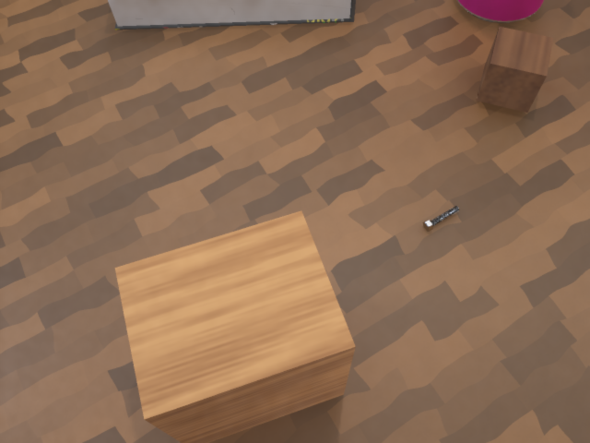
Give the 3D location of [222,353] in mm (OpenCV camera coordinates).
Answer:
(-21, 39, 163)

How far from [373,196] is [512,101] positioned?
9.3cm

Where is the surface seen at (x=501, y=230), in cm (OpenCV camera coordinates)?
(9.7, 0.4, 25.8)

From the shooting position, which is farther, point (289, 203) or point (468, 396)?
point (289, 203)

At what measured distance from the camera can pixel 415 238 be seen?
0.843ft

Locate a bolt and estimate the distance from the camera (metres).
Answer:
[440,218], 0.258 metres

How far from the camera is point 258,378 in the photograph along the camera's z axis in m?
0.16

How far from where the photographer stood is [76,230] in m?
0.26

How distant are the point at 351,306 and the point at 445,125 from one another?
0.372ft

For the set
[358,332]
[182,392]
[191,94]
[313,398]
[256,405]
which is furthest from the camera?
[191,94]

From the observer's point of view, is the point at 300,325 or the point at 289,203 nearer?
the point at 300,325

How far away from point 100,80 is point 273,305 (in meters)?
0.20

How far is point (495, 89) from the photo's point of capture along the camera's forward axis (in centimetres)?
28.5

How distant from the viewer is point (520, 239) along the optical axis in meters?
0.26

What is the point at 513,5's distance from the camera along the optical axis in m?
0.31

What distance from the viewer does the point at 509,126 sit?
0.941 ft

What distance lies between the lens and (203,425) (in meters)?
0.19

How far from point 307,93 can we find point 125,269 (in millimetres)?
162
